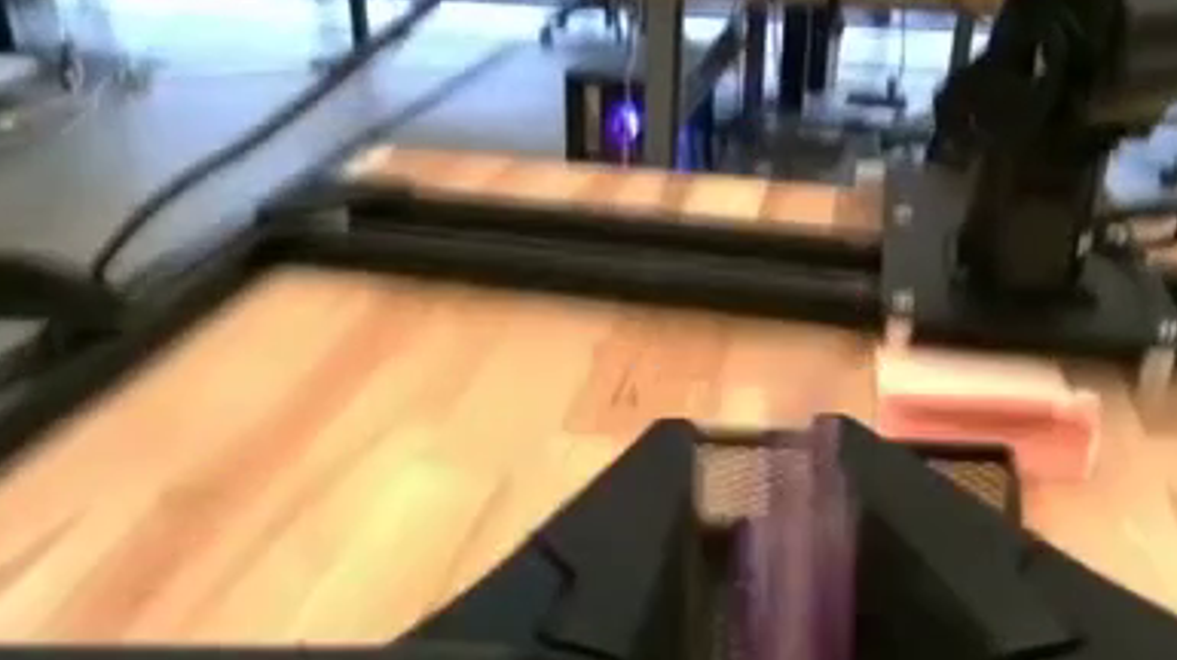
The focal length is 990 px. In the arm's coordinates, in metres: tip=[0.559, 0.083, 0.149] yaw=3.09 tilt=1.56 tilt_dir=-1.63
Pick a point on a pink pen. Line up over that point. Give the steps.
Pink pen: at (790, 606)
Going straight down, the gripper lands: below the image
Error right in the image ≈ 0.000 m
Error up in the image ≈ -0.026 m (as if seen from straight overhead; perspective puts the point's pixel above the landing spot)
Image right, in the arm's axes = (cos(yaw), sin(yaw)) = (cos(3.09), sin(3.09)) = (-0.999, 0.052)
Image up, in the arm's axes = (-sin(yaw), cos(yaw)) = (-0.052, -0.999)
Move = error right × image right + error up × image up = 0.000 × (-0.999, 0.052) + (-0.026) × (-0.052, -0.999) = (0.001, 0.026) m
Goal = tip + move = (0.559, 0.083) + (0.001, 0.026) = (0.560, 0.109) m
Distance to move = √(0.001² + 0.026²) = 0.026 m
Lined up before the move (within 0.02 m)? 0.026 ≥ 0.02, so no
